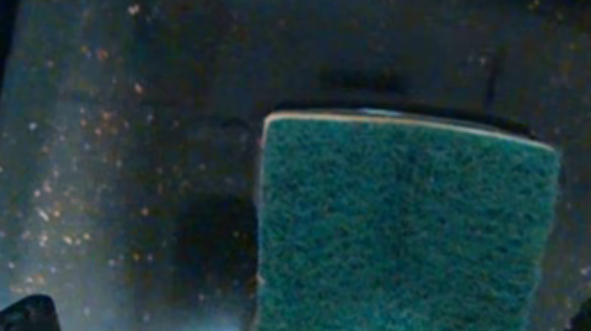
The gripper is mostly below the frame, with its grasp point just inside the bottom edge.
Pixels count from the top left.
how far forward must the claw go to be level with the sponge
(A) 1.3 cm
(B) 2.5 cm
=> A
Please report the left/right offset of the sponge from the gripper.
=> 1.6 cm to the right
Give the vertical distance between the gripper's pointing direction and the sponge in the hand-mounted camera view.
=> 0.2 cm up
